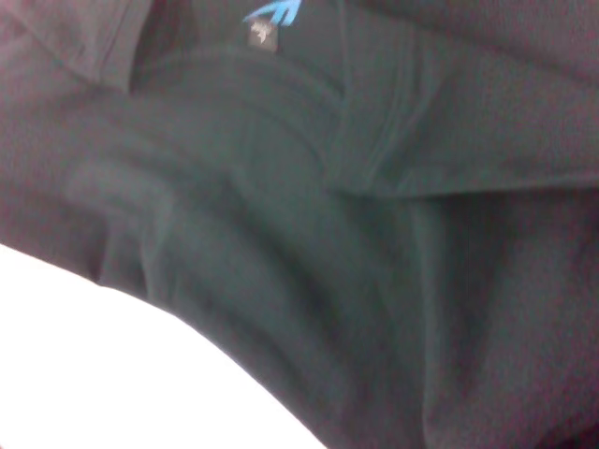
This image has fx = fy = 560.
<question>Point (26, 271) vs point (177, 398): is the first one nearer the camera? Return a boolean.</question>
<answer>false</answer>
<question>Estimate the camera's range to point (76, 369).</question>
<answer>359 mm</answer>
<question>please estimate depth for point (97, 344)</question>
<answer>350 mm</answer>
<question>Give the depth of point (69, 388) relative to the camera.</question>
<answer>360 mm</answer>
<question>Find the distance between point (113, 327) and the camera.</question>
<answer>343 mm</answer>
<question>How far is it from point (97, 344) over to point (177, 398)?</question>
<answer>75 mm</answer>
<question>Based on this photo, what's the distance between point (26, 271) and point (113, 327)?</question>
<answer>106 mm</answer>
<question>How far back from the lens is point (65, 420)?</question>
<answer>359 mm</answer>
